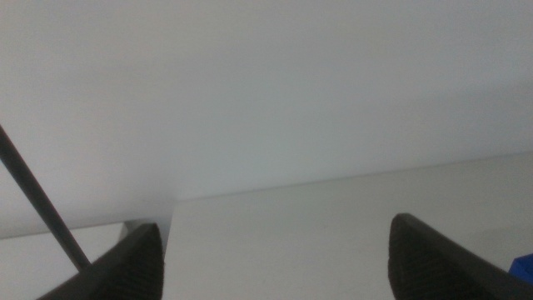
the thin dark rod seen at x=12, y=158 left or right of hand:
Left
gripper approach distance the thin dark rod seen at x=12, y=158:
0.24 meters
